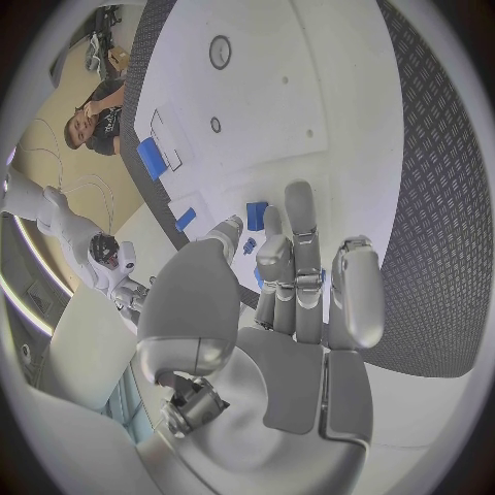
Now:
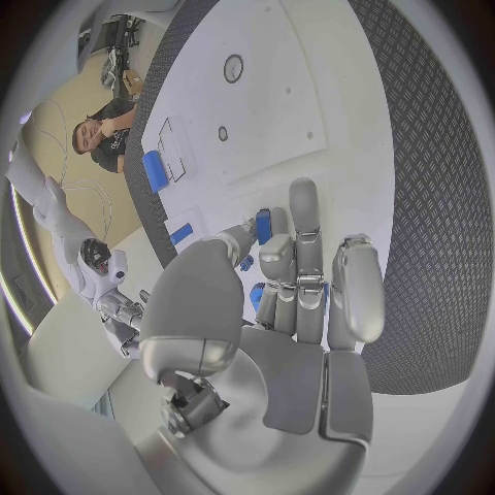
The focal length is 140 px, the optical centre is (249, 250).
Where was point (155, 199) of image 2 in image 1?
[156, 182]
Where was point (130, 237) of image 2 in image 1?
[136, 214]
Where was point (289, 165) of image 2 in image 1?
[287, 161]
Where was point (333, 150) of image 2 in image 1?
[335, 149]
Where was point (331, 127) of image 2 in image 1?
[334, 124]
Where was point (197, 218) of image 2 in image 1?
[199, 203]
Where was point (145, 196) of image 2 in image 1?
[146, 179]
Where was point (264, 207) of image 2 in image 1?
[263, 200]
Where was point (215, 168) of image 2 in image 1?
[211, 158]
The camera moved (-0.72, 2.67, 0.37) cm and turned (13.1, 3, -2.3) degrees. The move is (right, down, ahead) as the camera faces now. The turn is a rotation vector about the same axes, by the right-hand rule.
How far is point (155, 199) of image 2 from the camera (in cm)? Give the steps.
Same point in image 1: (156, 182)
Lens distortion: too large to triangulate
Estimated depth ≈ 32.5 cm
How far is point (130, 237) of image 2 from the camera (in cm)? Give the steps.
Same point in image 1: (136, 214)
Lens distortion: too large to triangulate
Estimated depth ≈ 105.2 cm
